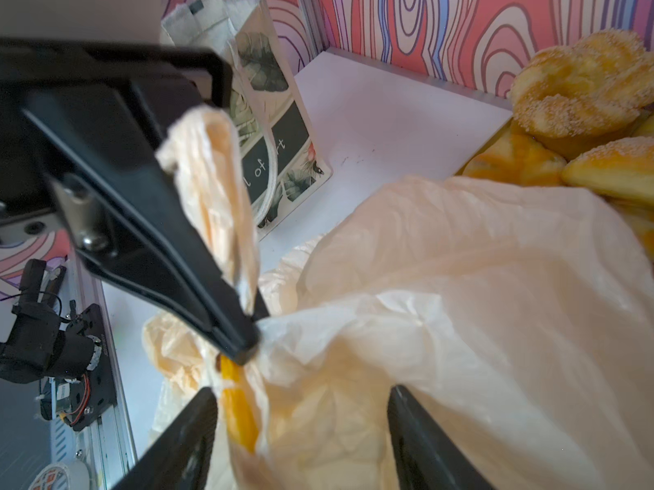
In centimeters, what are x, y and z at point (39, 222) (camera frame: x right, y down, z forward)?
(-10.8, -0.8, 9.3)

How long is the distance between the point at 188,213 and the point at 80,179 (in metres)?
0.028

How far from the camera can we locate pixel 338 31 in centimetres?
66.2

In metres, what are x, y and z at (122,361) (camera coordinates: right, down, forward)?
(-0.333, 0.178, 0.416)

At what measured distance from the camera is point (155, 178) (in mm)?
69

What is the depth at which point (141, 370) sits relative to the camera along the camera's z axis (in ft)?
1.311

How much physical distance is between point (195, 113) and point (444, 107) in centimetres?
51.1

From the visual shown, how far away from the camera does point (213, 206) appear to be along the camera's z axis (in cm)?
6.8

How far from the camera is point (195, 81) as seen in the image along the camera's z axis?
0.345ft

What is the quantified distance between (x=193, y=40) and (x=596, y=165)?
0.477m

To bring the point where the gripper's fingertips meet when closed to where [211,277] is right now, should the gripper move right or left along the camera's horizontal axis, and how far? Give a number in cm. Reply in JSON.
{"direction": "left", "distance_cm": 2.0}

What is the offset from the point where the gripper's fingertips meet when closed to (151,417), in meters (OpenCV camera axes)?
(-0.235, 0.175, 0.267)

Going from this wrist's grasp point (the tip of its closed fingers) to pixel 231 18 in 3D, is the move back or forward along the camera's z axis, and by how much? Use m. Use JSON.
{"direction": "forward", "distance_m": 0.217}

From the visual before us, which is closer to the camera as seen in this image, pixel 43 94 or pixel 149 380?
pixel 43 94

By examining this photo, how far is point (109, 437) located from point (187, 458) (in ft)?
1.470

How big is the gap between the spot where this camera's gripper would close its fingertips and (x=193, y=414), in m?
0.034

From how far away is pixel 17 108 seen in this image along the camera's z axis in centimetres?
6.1

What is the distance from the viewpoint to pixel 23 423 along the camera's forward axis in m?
0.408

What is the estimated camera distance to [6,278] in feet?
1.765

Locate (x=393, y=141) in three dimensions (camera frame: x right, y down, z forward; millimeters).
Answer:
(109, -165, 478)

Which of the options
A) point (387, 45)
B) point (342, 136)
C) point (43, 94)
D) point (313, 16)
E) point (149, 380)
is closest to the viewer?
point (43, 94)

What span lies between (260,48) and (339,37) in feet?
1.542

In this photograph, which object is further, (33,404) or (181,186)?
(33,404)

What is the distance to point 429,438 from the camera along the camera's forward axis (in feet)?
0.229

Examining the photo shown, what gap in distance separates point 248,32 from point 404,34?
39.0 cm

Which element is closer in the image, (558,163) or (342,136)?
(558,163)

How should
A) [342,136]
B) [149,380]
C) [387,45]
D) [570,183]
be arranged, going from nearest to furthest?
[570,183] → [149,380] → [342,136] → [387,45]
